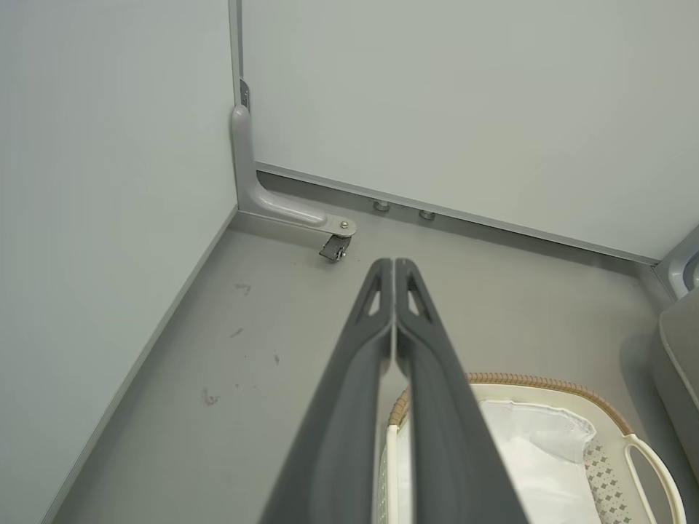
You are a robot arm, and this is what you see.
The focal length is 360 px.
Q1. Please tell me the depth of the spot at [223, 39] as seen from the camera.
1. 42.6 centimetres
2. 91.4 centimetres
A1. 1. 42.6 centimetres

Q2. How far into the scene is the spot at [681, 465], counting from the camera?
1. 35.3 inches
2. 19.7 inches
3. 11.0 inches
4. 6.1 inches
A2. 2. 19.7 inches

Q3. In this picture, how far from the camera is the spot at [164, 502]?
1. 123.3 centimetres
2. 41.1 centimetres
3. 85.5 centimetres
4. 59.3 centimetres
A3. 2. 41.1 centimetres

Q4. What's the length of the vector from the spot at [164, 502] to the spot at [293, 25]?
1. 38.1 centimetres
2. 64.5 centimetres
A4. 2. 64.5 centimetres

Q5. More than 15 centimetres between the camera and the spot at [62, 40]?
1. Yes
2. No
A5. 1. Yes

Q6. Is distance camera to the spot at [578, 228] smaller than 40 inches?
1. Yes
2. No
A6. 1. Yes

